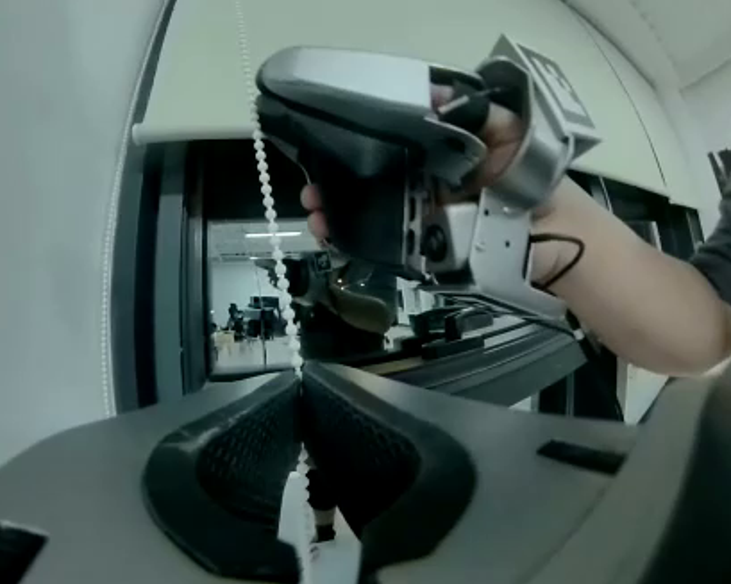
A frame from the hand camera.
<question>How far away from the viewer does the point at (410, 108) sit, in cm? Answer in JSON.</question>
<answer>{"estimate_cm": 9.4}</answer>
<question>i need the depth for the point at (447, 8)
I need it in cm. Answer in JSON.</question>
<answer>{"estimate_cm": 35.8}</answer>
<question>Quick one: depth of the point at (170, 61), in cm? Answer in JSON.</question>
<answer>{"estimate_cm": 18.2}</answer>
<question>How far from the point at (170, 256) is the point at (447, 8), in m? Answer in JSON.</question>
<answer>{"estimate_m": 0.657}</answer>
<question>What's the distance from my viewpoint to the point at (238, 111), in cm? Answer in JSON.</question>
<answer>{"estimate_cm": 21.1}</answer>
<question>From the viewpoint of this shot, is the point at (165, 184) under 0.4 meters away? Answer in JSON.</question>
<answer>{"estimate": true}</answer>
